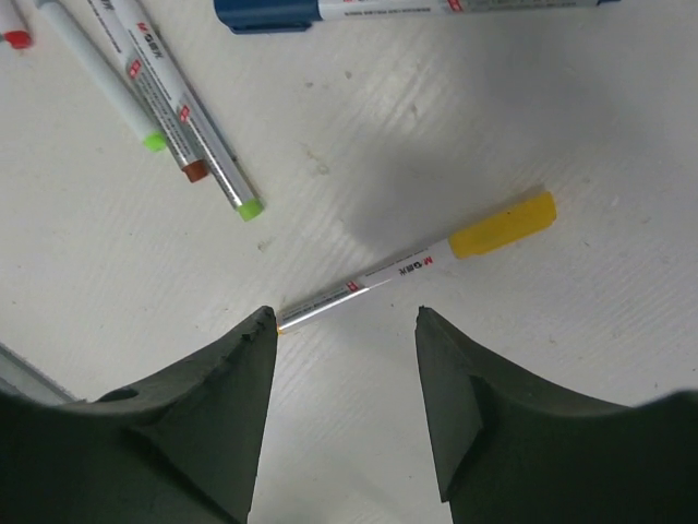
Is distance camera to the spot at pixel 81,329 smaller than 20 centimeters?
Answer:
Nope
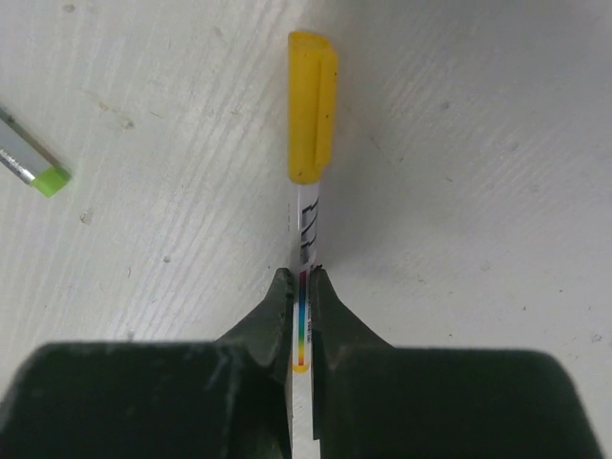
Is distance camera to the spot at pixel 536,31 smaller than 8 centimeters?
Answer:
Nope
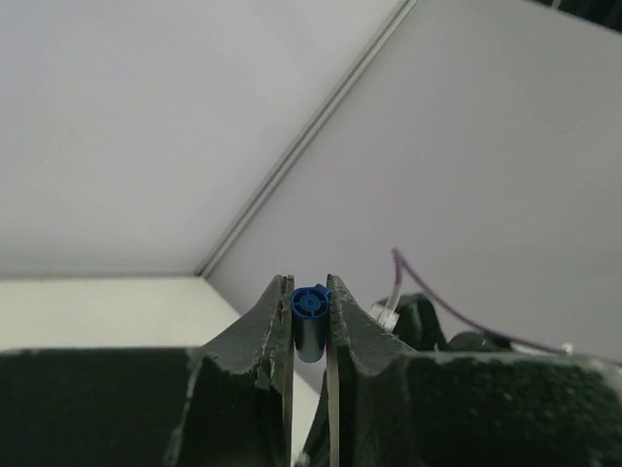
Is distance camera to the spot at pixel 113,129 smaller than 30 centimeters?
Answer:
Nope
